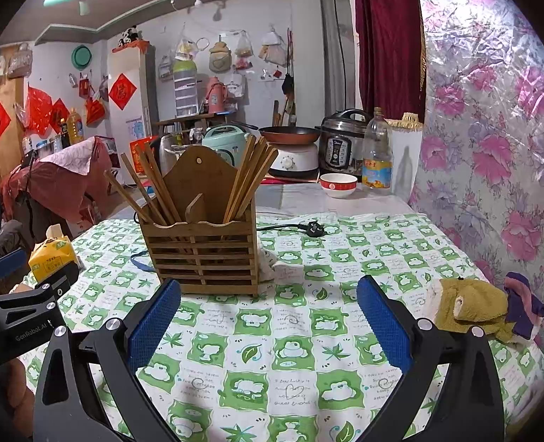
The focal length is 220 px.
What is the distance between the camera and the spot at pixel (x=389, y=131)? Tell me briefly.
Maybe 60.2 cm.
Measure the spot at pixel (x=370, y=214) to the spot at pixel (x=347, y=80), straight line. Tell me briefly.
Around 205.9 cm.
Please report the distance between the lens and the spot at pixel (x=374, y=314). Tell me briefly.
Estimated at 8.7 cm.
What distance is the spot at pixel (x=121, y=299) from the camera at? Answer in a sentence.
It's roughly 26.1 cm from the lens.
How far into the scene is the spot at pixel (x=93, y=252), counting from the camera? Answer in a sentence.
It's 37.7 cm away.
